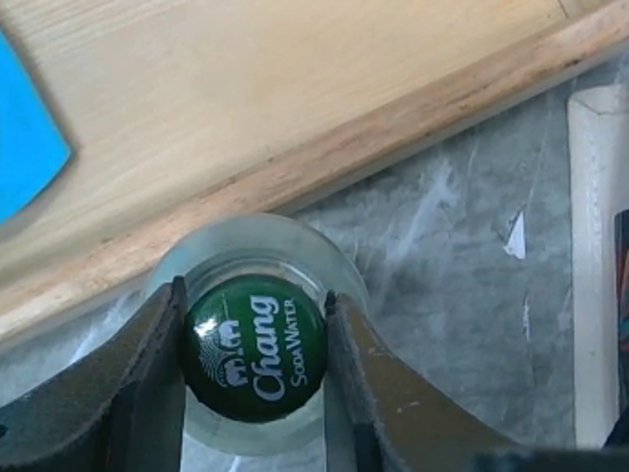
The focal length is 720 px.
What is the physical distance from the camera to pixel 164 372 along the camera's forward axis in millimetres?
114

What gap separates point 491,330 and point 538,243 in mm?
42

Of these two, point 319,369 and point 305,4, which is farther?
point 305,4

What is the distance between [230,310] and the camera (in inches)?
5.00

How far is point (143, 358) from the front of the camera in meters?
0.103

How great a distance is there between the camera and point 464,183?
1.002 feet

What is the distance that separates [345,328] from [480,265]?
196 mm

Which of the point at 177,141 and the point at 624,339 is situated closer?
the point at 624,339

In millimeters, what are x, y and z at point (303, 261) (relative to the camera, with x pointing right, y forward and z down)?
(-3, 159, 6)

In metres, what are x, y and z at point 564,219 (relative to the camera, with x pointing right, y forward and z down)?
(0.106, 0.307, -0.007)

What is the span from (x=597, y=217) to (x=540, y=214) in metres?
0.023

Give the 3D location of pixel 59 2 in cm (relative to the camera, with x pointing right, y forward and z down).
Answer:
(-10.7, 29.4, -9.8)

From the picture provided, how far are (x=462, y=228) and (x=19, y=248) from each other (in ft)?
0.602

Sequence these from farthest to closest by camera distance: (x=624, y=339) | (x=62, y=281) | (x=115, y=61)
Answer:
1. (x=115, y=61)
2. (x=624, y=339)
3. (x=62, y=281)

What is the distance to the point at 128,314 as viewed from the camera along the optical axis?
11.54 inches

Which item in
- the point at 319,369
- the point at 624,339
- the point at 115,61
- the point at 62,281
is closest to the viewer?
the point at 319,369

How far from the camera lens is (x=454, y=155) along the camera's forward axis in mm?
306

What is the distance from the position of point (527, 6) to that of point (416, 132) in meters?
0.099

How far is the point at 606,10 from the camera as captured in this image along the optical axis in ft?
0.846

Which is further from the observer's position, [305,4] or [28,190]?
[305,4]

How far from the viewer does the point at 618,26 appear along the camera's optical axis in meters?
0.258

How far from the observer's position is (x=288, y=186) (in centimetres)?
24.7

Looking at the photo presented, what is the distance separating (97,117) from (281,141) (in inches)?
3.03
